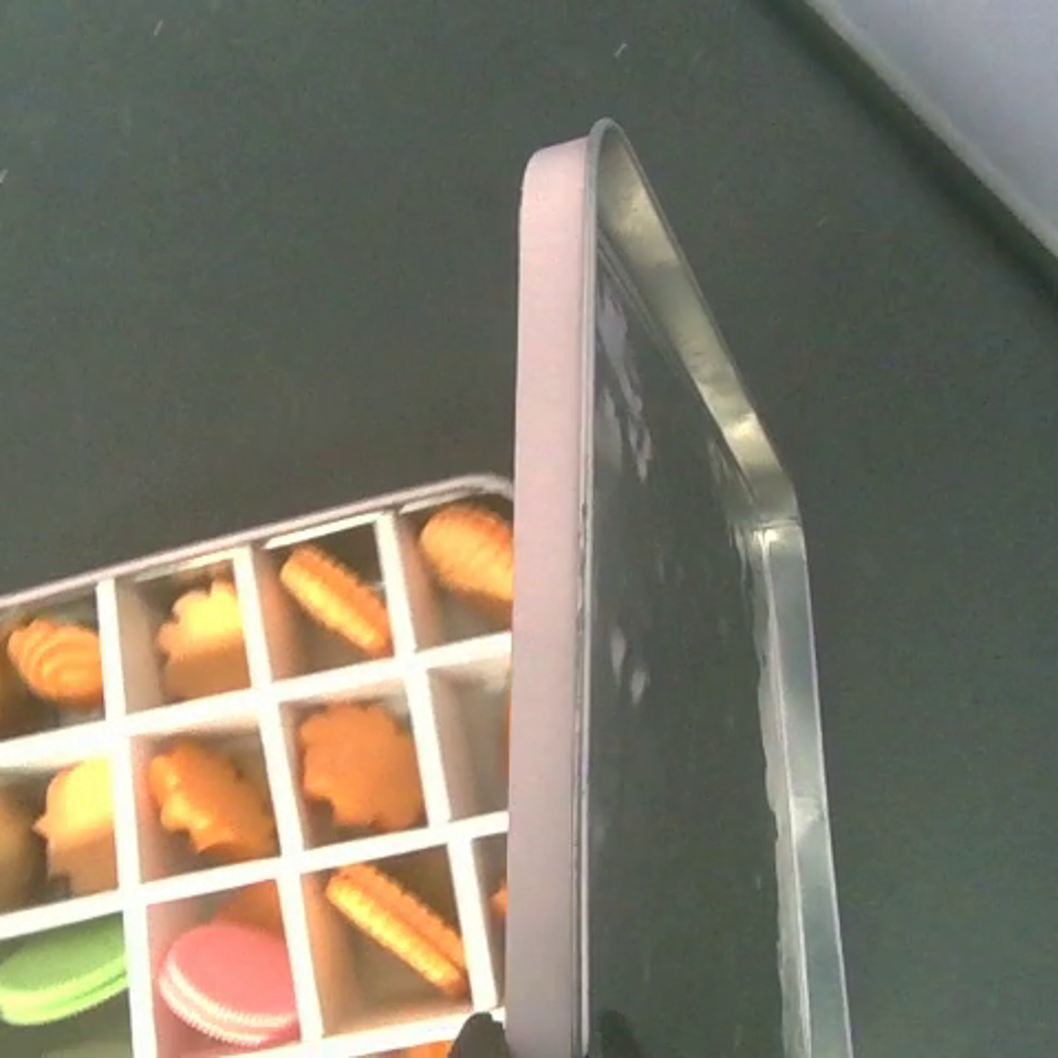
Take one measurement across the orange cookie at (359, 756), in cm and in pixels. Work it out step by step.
Physical span: about 3.2 cm
Edges: (355, 704), (365, 825)
Span in the image = sqrt((365 - 355)^2 + (825 - 704)^2) = 121 px
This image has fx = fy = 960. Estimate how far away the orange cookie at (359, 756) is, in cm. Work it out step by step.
Distance = focal length * physical span / span in the image = 960 * 3.2 / 121 = 25.4 cm
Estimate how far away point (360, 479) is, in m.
0.328
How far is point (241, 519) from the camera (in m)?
0.330
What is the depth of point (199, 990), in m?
0.243
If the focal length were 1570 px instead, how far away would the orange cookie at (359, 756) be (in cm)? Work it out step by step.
Distance = focal length * physical span / span in the image = 1570 * 3.2 / 121 = 41.5 cm
